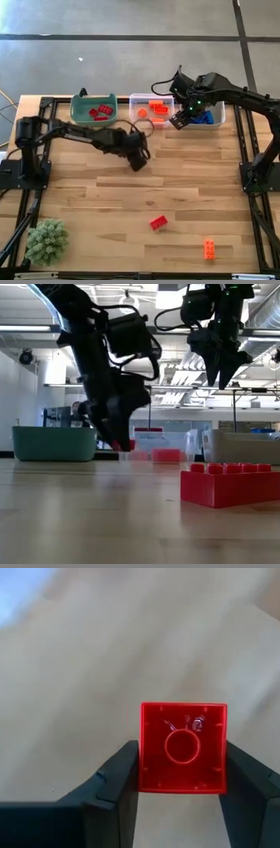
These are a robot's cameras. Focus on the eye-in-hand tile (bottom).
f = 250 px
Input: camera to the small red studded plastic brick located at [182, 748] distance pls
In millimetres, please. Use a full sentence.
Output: The camera is separated from the small red studded plastic brick located at [182, 748] by 90 millimetres.
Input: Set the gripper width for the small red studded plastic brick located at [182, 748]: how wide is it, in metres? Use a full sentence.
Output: The real-world width of the small red studded plastic brick located at [182, 748] is close to 0.03 metres.
